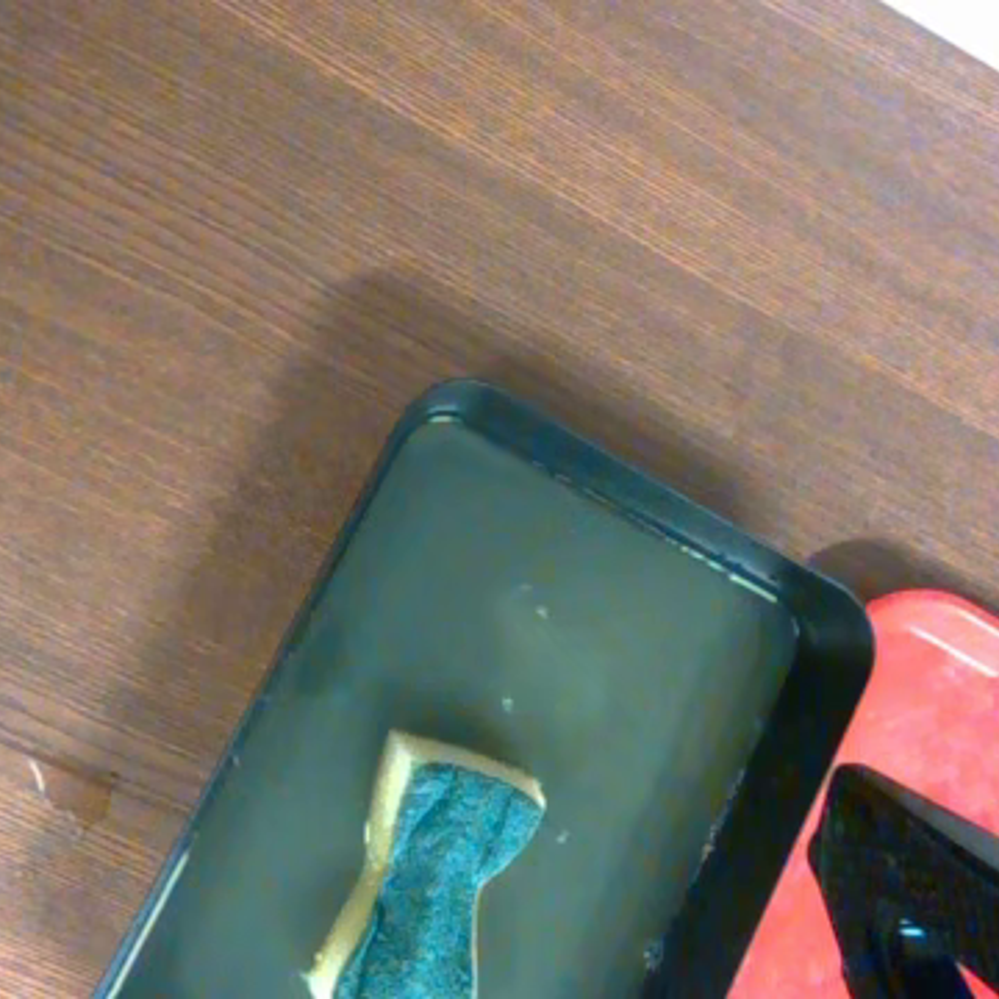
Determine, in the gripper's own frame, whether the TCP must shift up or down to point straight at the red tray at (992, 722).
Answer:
Go down.
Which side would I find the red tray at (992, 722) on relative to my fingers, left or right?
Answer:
Right for the red tray at (992, 722).
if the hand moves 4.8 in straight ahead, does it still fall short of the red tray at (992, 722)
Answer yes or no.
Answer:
yes
